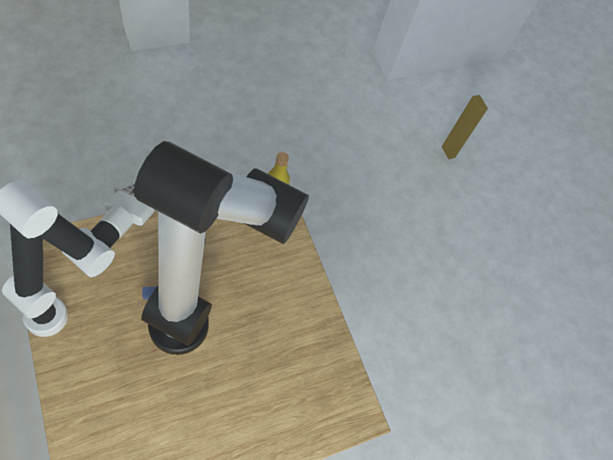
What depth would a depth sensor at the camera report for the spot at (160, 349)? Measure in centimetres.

133 centimeters

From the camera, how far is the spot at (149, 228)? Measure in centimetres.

148 centimeters

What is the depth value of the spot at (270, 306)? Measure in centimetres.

143 centimeters

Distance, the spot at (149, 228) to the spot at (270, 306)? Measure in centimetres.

38 centimeters

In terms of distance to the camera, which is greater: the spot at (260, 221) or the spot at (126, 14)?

the spot at (126, 14)

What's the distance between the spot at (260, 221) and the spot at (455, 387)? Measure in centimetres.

141 centimeters

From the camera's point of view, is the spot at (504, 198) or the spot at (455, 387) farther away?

the spot at (504, 198)

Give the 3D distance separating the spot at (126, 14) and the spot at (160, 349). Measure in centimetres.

172 centimeters

